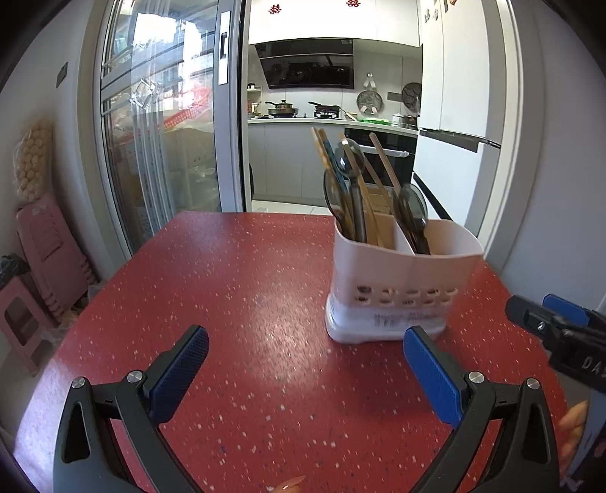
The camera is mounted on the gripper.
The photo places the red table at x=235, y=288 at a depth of 0.331 m.
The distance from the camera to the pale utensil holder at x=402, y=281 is 0.200 m.
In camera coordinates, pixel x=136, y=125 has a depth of 0.526 m.
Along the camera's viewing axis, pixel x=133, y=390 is 0.054 m out.
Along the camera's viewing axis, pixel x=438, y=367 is 0.073 m out.
